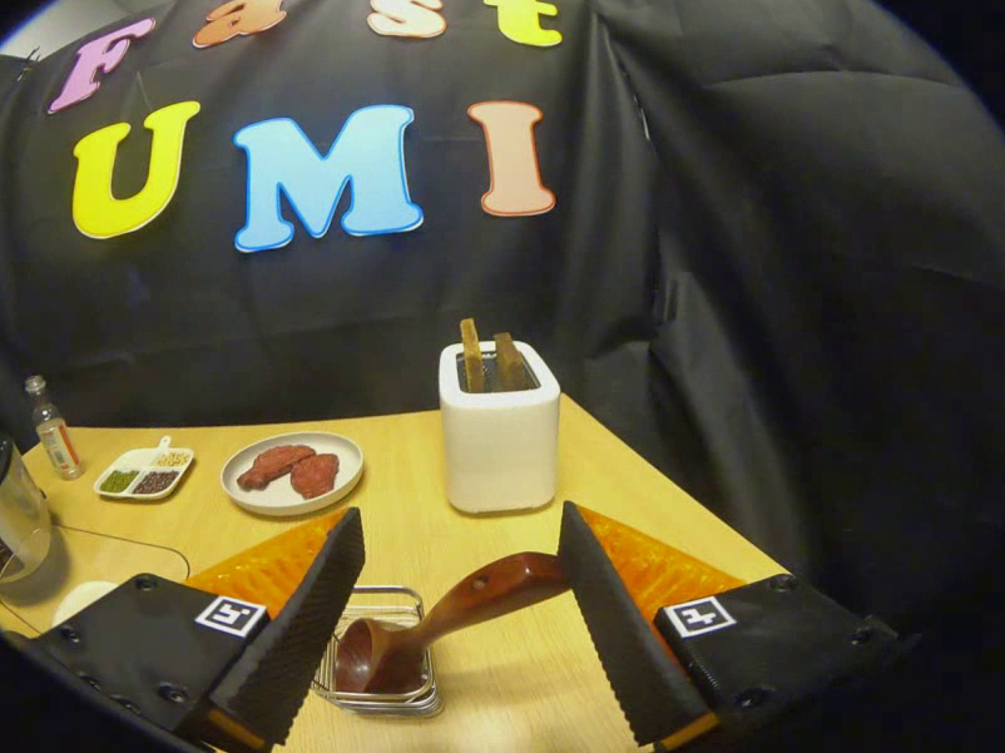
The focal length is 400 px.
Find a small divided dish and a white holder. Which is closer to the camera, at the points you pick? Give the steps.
Small divided dish: pixel (145, 474), depth: about 45.8 cm
White holder: pixel (500, 436), depth: about 38.6 cm
Comparison: 38.6 < 45.8
Closer to the camera: white holder
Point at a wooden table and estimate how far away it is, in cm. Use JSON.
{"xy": [625, 491], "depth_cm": 43.9}
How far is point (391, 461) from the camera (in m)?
0.54
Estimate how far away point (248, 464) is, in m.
0.50
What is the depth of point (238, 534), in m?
0.37
